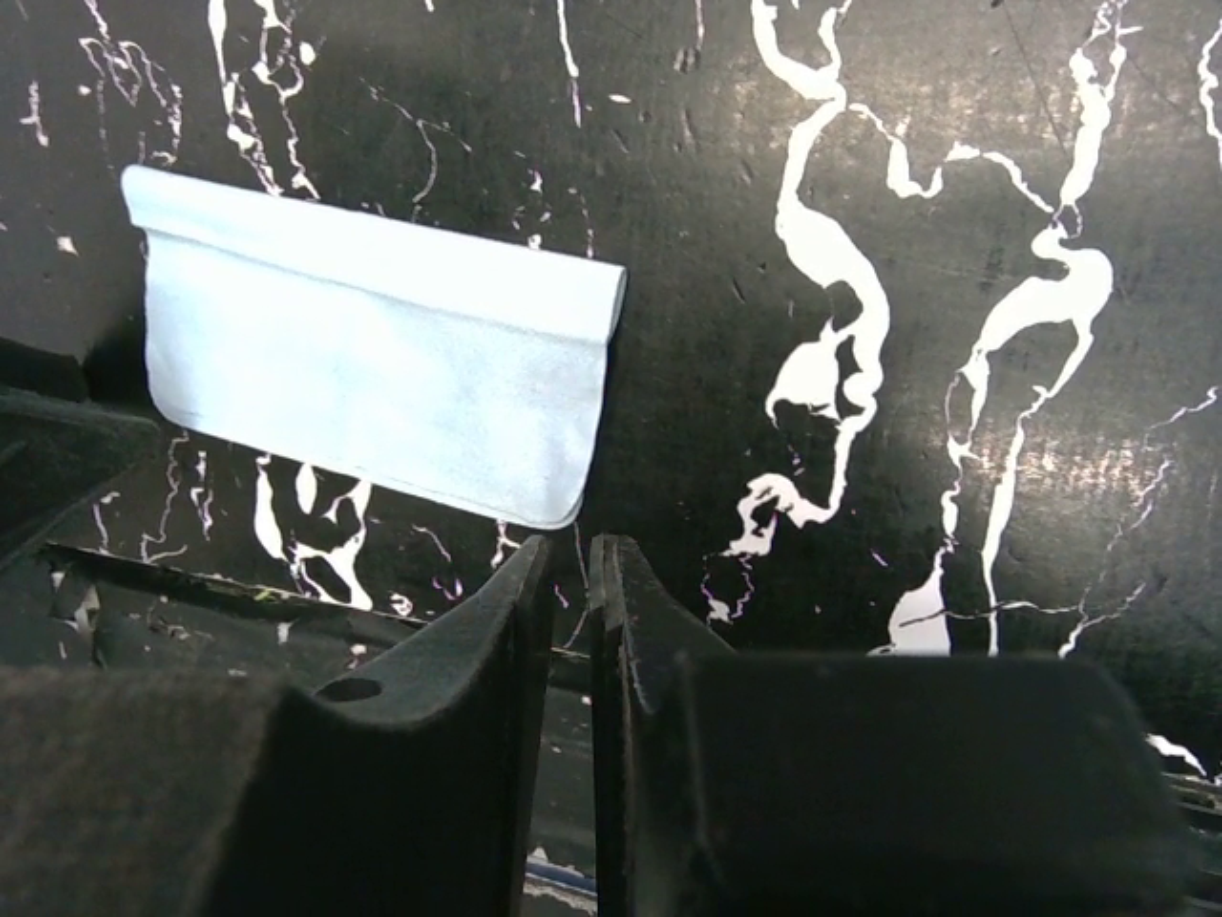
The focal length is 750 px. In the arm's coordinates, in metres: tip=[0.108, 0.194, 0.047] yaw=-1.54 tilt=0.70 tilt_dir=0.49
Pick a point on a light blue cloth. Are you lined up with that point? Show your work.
Light blue cloth: pixel (422, 362)
Where the gripper would land, going straight down: (627, 498)
Offset right in the picture ≈ -0.053 m
Offset up in the picture ≈ 0.031 m
Picture right, in the arm's axes = (cos(yaw), sin(yaw)) = (cos(-1.54), sin(-1.54)) = (0.031, -1.000)
Picture up, in the arm's axes = (-sin(yaw), cos(yaw)) = (1.000, 0.031)
Move = offset right × picture right + offset up × picture up = -0.053 × (0.031, -1.000) + 0.031 × (1.000, 0.031) = (0.029, 0.054) m
New position = tip + move = (0.108, 0.194) + (0.029, 0.054) = (0.137, 0.248) m
Length of the move = √(0.029² + 0.054²) = 0.061 m
Lined up (within 0.02 m)? 0.061 ≥ 0.02, so no
